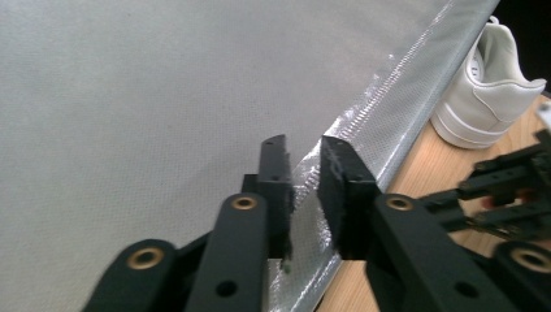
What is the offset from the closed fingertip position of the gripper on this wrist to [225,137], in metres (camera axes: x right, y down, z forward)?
(-0.034, -0.017, 0.025)

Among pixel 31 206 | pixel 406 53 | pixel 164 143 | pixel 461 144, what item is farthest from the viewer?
pixel 461 144

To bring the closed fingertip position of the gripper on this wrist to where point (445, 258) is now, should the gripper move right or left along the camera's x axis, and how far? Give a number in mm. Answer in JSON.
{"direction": "right", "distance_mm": 23}

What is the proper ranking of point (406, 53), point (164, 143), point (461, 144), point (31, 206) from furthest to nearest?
point (461, 144)
point (406, 53)
point (164, 143)
point (31, 206)

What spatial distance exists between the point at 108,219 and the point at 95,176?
21 millimetres

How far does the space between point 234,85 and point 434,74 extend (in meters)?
0.106

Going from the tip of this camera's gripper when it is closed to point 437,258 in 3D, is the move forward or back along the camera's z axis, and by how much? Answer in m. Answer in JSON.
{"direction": "back", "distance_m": 0.060}

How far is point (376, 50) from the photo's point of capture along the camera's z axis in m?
0.168

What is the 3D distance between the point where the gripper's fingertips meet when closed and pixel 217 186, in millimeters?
35

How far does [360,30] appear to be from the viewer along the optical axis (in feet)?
0.579

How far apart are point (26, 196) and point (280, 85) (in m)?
0.123

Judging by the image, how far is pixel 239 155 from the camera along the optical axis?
5.14 inches

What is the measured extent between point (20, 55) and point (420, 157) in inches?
15.14

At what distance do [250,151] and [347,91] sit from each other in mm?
65

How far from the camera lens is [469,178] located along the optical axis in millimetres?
247

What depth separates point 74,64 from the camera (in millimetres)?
148

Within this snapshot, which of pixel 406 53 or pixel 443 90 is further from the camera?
pixel 406 53

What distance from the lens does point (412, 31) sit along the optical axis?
0.173 metres

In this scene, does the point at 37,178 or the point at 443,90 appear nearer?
the point at 37,178

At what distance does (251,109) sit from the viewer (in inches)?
5.97

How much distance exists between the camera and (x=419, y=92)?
0.140m

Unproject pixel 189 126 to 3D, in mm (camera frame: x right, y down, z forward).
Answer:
(-42, -14, 137)

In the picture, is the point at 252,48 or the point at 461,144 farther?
the point at 461,144

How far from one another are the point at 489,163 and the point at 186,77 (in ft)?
0.840

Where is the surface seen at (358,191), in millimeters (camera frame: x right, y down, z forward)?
(22, 9, 75)

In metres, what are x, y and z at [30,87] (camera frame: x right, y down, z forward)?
(-0.118, -0.033, 0.135)

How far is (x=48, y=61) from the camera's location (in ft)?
0.479
